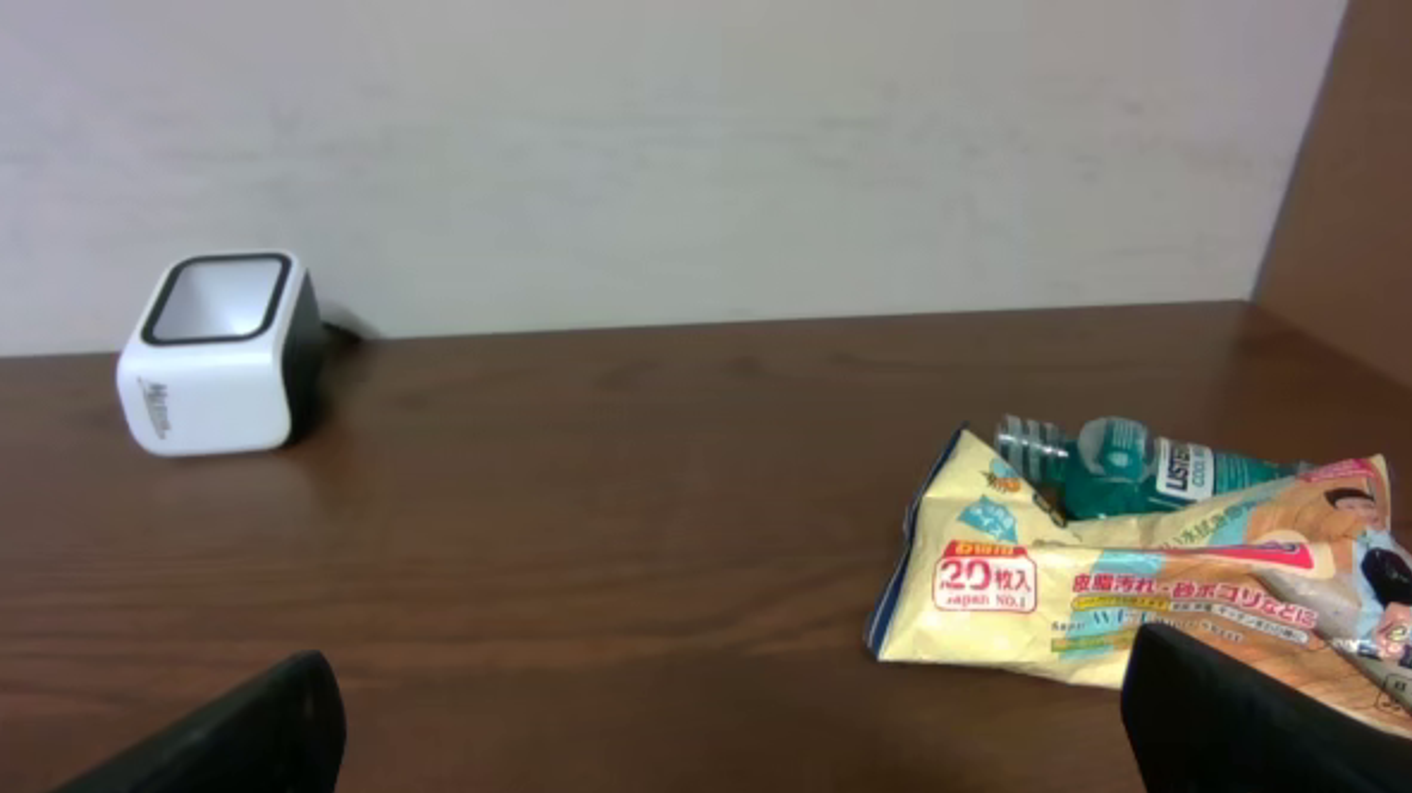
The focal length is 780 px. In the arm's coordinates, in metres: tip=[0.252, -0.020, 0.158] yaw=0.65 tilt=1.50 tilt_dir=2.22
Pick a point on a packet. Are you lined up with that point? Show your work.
Packet: pixel (1272, 569)
Where the gripper would land if it went straight down: below the picture
Gap right in the picture ≈ 0.197 m
Gap up in the picture ≈ 0.150 m
Picture right, in the arm's axes = (cos(yaw), sin(yaw)) = (cos(0.65), sin(0.65)) = (0.796, 0.605)
Picture up, in the arm's axes = (-sin(yaw), cos(yaw)) = (-0.605, 0.796)
Move = gap right × picture right + gap up × picture up = 0.197 × (0.796, 0.605) + 0.150 × (-0.605, 0.796) = (0.066, 0.239) m
Goal = tip + move = (0.252, -0.020) + (0.066, 0.239) = (0.318, 0.219) m
Length of the move = √(0.066² + 0.239²) = 0.248 m
Lined up (within 0.02 m)? 0.248 ≥ 0.02, so no
